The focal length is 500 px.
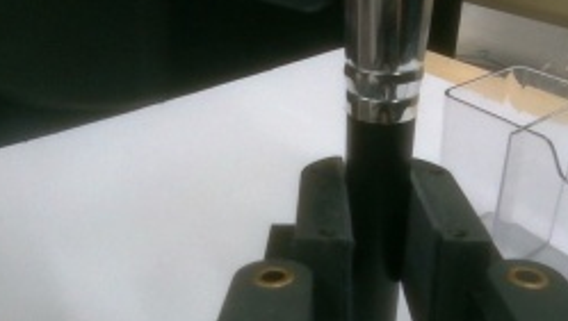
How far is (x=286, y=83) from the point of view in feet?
1.71

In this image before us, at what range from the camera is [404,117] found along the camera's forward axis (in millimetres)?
70

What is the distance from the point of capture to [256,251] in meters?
0.31

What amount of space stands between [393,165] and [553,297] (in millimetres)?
28

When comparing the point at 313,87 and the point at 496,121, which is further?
the point at 313,87

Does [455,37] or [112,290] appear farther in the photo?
[455,37]

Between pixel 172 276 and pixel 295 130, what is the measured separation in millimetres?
182

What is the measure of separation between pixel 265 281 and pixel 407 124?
30 mm

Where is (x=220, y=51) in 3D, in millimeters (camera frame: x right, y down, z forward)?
(-92, -160, 739)

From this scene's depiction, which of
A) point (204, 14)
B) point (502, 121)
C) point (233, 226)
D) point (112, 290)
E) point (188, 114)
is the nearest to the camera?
point (502, 121)

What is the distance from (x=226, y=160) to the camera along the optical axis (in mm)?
399

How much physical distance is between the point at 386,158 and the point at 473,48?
2.34 m

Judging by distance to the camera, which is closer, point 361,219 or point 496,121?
point 361,219

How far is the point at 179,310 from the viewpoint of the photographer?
27.2 centimetres

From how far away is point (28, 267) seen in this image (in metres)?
0.31

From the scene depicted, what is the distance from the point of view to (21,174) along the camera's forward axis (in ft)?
1.33

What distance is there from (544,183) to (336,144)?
0.22 m

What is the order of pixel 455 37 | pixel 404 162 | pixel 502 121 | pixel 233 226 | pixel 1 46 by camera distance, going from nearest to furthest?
1. pixel 1 46
2. pixel 404 162
3. pixel 502 121
4. pixel 233 226
5. pixel 455 37

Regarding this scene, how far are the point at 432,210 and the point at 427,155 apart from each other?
32.0 cm

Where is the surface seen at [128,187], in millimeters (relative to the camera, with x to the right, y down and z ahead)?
(-114, 20, 378)

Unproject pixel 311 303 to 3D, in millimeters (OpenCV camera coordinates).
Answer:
(4, 18, 63)

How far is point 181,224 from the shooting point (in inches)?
13.23

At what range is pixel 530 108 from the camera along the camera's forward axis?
0.850 ft
